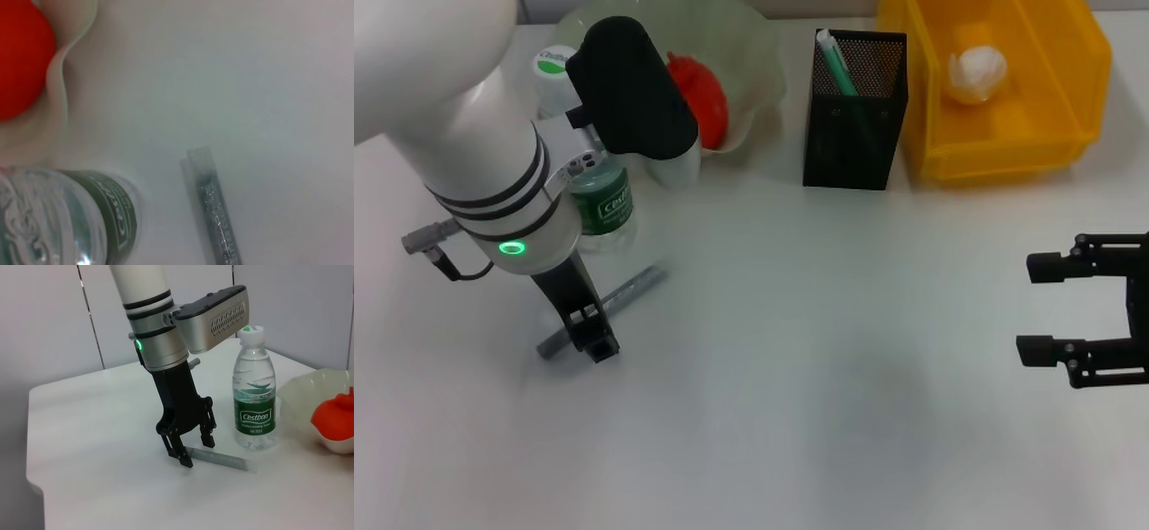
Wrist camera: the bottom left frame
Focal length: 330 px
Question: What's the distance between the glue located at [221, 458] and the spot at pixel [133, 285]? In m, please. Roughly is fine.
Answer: 0.26 m

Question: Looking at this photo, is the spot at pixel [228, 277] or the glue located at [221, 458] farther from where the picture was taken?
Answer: I think the spot at pixel [228, 277].

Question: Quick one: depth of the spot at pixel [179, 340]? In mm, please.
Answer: About 386 mm.

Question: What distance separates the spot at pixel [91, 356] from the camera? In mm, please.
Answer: Around 892 mm.

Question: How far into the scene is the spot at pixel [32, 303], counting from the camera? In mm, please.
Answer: Roughly 790 mm from the viewpoint.

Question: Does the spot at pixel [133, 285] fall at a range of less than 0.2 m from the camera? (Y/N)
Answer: N.

